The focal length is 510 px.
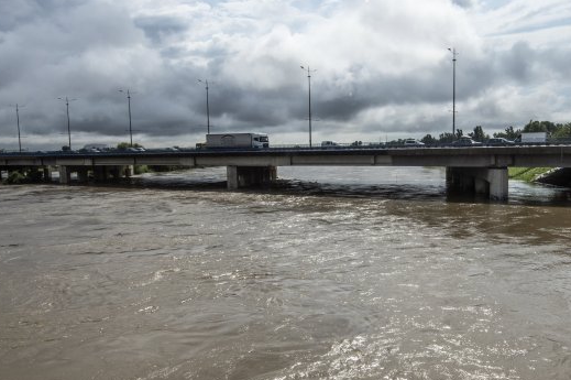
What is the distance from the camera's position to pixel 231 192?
79005 millimetres

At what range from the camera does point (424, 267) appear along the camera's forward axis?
23391 millimetres

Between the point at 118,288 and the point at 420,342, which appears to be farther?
the point at 118,288

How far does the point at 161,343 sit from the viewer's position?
1447 cm

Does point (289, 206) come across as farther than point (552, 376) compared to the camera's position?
Yes

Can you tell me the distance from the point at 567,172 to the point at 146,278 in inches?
2859

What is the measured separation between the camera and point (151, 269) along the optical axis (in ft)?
79.9

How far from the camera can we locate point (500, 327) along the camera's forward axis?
14747mm

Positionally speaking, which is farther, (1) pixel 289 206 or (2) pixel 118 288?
(1) pixel 289 206

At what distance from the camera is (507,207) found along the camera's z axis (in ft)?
164

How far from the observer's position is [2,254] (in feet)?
97.0

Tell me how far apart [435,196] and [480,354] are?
5300cm

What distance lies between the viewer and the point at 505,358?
1245cm

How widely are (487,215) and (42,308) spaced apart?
1474 inches

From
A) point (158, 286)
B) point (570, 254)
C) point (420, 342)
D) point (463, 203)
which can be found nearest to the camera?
point (420, 342)

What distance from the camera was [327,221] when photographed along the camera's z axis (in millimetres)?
41991

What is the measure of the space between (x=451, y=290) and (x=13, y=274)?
19.4m

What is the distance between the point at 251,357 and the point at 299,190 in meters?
66.3

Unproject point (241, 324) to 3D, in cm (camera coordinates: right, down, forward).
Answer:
(-135, 420, 1581)

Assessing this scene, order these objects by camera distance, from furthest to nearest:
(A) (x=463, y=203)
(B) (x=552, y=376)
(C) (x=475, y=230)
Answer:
(A) (x=463, y=203) > (C) (x=475, y=230) > (B) (x=552, y=376)

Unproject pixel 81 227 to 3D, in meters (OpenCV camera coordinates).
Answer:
(-15.51, 2.96, 40.65)

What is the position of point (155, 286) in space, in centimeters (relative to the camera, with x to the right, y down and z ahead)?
(-520, 395, 2096)

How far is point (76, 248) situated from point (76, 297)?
39.5ft
